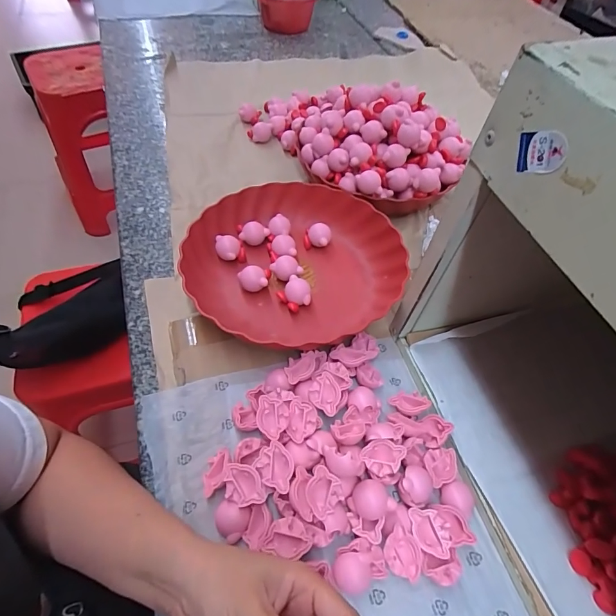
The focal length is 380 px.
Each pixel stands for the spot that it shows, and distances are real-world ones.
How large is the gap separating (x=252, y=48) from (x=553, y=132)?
889mm

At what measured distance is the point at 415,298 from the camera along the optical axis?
1.157 feet

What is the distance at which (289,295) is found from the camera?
0.416 m

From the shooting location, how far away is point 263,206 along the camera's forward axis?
0.496 meters

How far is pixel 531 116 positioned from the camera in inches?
7.85

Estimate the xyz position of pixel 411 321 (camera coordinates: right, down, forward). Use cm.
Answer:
(10.3, 1.3, 38.0)

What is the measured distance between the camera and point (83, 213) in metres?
1.536

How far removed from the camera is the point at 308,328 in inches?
16.40

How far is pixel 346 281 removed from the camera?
471 mm

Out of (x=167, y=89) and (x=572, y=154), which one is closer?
(x=572, y=154)

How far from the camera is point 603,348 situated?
403mm

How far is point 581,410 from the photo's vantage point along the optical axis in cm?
37.7

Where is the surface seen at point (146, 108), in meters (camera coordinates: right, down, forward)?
(-0.280, -0.345, 0.662)

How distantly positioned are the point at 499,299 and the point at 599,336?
117 millimetres

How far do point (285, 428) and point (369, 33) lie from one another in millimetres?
1112

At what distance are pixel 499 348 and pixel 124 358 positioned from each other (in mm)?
571

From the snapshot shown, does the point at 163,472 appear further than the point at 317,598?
Yes

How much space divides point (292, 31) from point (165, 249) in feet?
2.633

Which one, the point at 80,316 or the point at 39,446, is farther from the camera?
the point at 80,316

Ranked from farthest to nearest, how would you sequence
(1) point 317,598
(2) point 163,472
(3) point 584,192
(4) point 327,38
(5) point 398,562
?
(4) point 327,38, (2) point 163,472, (5) point 398,562, (1) point 317,598, (3) point 584,192

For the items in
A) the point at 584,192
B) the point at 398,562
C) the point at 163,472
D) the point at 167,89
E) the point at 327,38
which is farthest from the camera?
the point at 327,38

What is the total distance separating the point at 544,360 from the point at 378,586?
276 mm

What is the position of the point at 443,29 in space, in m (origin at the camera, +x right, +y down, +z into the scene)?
(0.428, -0.874, 1.200)
